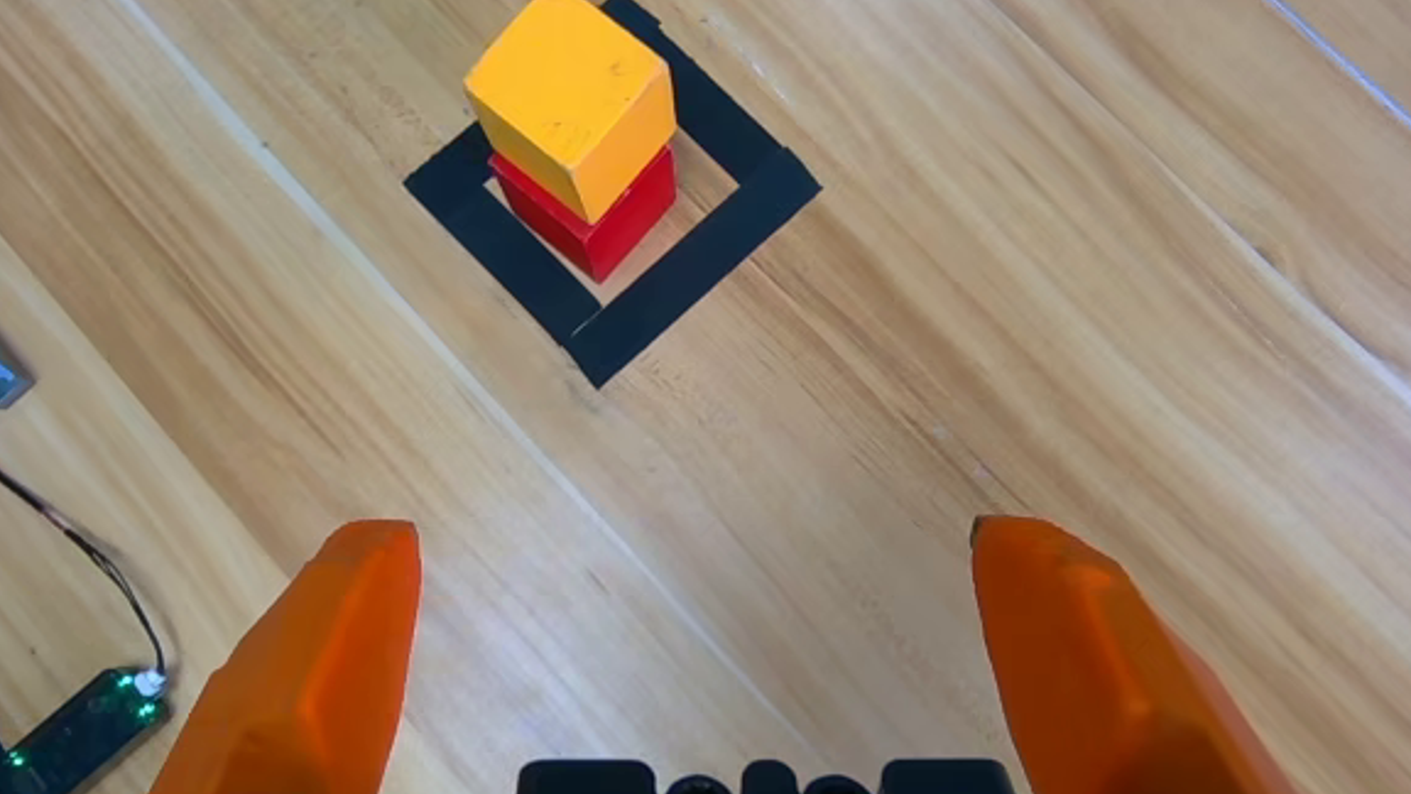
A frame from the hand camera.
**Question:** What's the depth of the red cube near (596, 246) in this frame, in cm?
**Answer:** That's 30.1 centimeters.

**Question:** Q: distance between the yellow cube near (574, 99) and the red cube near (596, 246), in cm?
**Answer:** Estimated: 5.7 centimeters.

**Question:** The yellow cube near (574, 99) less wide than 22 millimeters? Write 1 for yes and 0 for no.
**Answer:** 0

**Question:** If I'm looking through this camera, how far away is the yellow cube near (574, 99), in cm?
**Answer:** Its depth is about 24.9 centimeters.

